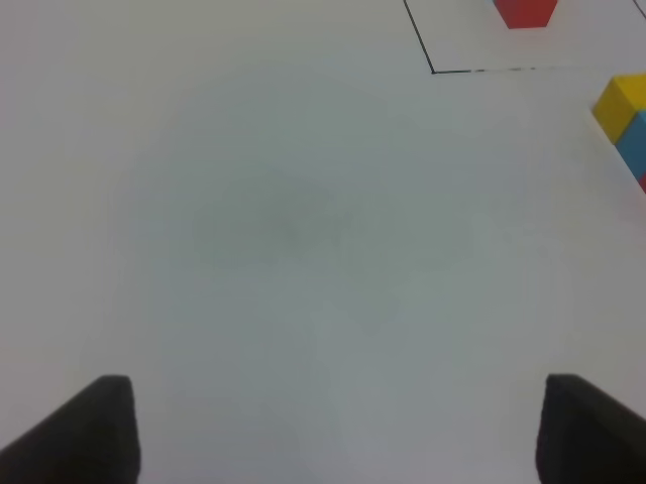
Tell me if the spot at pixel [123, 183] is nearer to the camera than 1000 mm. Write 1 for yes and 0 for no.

1

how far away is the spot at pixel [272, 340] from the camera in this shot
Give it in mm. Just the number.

363

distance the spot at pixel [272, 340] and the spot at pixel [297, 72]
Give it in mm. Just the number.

264

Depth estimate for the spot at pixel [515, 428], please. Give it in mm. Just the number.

113

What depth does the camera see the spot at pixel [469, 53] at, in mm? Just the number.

569

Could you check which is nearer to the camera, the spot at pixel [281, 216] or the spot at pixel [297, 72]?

spot at pixel [281, 216]

